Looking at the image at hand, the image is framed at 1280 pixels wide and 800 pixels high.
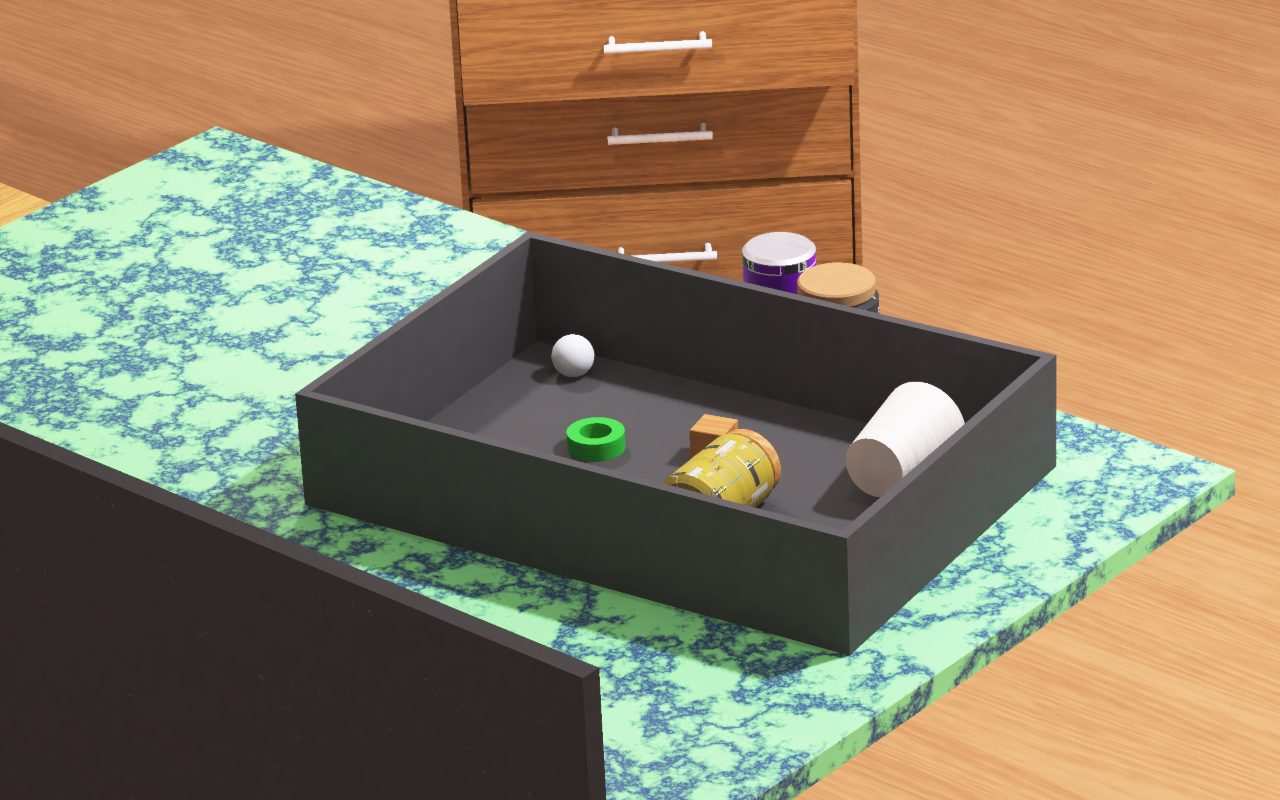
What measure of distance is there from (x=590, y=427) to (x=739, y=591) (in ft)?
1.27

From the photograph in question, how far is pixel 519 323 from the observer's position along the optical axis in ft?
14.82

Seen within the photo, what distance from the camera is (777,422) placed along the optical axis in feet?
14.34

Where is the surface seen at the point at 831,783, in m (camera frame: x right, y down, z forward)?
(0.216, 0.434, 5.040)

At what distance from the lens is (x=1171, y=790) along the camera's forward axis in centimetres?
499.8

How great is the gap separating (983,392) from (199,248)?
968 mm

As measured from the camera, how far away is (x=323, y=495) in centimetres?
425.1

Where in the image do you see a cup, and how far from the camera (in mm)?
(901, 436), 4183 mm

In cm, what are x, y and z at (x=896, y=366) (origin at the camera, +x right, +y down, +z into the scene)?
(24.8, -3.2, 431.4)

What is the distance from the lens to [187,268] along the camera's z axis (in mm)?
4746

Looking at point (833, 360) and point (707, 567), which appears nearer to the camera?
point (707, 567)

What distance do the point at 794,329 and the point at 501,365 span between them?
0.33 metres

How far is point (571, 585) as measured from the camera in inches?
161.82

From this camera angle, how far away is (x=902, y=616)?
4.04 m

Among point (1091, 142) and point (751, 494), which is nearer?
point (751, 494)

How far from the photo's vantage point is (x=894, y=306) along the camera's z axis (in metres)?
6.11

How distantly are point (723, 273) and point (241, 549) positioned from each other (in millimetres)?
2040
